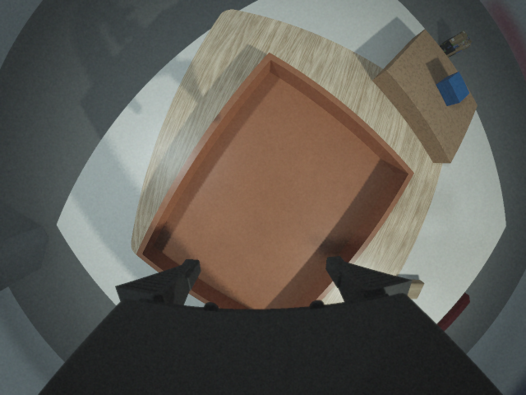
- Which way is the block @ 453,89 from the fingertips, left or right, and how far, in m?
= right: 0.254
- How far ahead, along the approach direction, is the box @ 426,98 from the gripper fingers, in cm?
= 10.4
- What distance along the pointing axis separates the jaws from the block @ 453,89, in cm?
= 7.7
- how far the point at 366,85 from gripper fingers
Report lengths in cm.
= 26.5
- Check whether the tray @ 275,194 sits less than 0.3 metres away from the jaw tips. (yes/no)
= Yes.
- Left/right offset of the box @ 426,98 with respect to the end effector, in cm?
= right: 21.8
